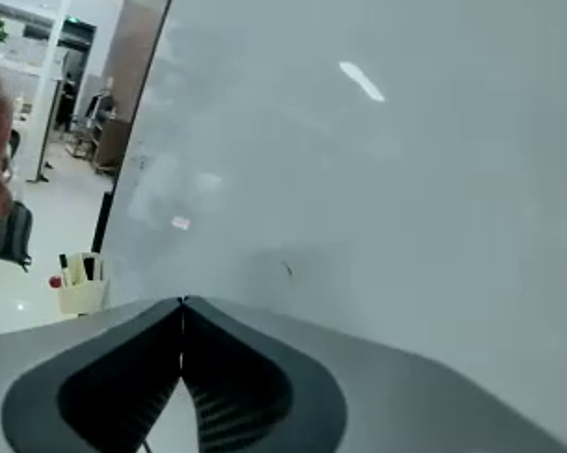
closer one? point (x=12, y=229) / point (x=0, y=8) point (x=0, y=8)
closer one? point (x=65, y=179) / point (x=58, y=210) point (x=58, y=210)
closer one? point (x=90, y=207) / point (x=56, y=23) point (x=56, y=23)
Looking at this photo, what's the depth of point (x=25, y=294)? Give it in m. about 1.31 meters
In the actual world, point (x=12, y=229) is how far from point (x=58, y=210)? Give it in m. about 1.22 meters
